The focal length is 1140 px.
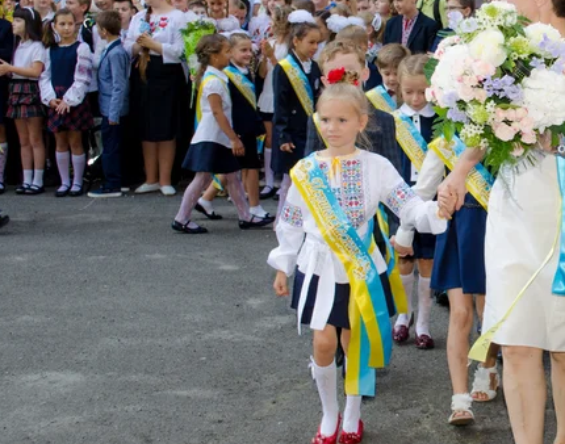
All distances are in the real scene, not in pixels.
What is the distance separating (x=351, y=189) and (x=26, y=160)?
765cm

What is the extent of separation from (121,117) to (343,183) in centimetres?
716

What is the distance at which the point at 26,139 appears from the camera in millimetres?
12171

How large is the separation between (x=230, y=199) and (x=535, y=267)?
269 inches

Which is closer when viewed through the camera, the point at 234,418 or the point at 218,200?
the point at 234,418

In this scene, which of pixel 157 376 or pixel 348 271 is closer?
pixel 348 271

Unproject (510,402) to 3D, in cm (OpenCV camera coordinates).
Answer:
(86, 68, 429)

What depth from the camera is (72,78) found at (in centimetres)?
1192

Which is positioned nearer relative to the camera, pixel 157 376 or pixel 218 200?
pixel 157 376

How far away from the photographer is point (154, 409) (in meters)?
5.69

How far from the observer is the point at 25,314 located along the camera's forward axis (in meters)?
7.52

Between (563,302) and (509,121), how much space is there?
0.73 metres

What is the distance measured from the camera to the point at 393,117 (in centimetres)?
644

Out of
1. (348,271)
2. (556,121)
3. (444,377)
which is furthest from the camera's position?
(444,377)

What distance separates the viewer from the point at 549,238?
13.9ft

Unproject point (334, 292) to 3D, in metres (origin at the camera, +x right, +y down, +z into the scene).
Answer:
(0.23, 0.31, 5.12)

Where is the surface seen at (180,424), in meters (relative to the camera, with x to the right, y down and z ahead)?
(-0.48, 0.97, 5.47)

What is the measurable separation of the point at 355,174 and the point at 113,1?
8.18 m

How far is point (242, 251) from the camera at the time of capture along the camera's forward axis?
30.4ft

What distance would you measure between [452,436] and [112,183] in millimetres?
7247

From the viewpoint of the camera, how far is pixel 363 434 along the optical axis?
17.4 feet

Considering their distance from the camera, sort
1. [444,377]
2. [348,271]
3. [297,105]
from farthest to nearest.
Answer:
1. [297,105]
2. [444,377]
3. [348,271]

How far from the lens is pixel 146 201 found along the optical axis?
1156 cm
